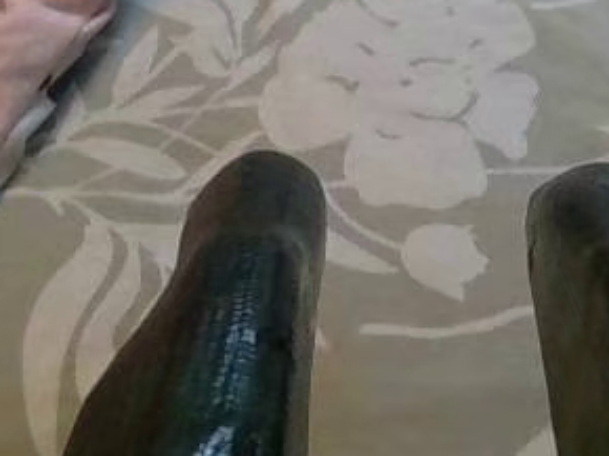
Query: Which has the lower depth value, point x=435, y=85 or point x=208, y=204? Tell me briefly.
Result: Pretty sure it's point x=208, y=204.
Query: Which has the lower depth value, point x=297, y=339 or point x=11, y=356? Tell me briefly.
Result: Pretty sure it's point x=297, y=339.
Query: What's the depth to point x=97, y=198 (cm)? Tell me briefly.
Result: Maybe 30.6 centimeters.
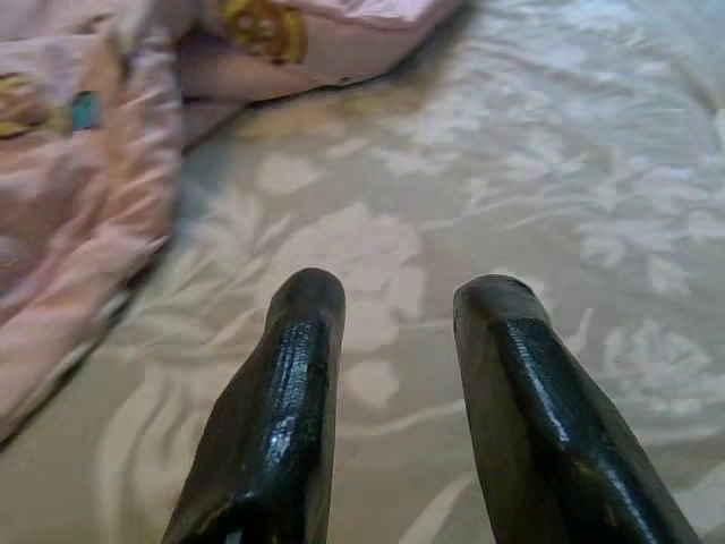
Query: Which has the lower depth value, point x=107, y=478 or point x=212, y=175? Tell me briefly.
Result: Pretty sure it's point x=107, y=478.
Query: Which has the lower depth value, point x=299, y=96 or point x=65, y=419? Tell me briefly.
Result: Pretty sure it's point x=65, y=419.
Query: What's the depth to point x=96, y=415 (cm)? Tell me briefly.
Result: Maybe 23.3 centimeters.
